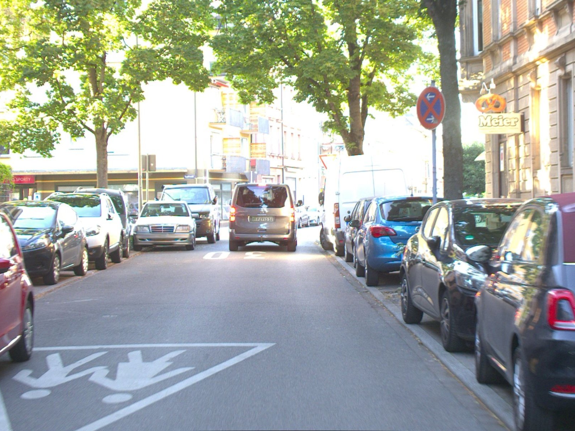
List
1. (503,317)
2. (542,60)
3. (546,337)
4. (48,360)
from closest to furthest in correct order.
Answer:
(546,337), (503,317), (48,360), (542,60)

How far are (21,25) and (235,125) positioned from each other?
34.0 meters

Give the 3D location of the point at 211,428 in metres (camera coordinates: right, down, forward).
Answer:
(-0.50, 1.39, 8.11)

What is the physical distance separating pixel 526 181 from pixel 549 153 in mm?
1708

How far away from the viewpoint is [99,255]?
2457 cm

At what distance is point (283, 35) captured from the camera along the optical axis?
32789mm

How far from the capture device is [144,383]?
10.0 m

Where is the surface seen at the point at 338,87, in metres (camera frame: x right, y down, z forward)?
(1.45, -3.64, 35.20)

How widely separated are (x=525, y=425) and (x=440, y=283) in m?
5.17

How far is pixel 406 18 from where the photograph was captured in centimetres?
3232

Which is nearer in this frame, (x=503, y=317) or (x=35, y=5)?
(x=503, y=317)

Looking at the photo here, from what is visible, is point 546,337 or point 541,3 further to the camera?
point 541,3

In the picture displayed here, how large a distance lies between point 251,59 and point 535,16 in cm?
912

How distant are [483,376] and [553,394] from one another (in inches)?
117

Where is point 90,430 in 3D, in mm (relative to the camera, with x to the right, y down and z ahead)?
(-1285, 1393, 8052)

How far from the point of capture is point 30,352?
11.1m

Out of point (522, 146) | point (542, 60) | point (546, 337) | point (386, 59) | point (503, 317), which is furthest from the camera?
point (386, 59)

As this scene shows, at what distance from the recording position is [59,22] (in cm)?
3878

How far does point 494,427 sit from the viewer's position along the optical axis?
832 cm

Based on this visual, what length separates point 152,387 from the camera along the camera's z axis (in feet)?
32.5

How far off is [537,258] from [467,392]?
246 cm

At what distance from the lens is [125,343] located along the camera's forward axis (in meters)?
12.8
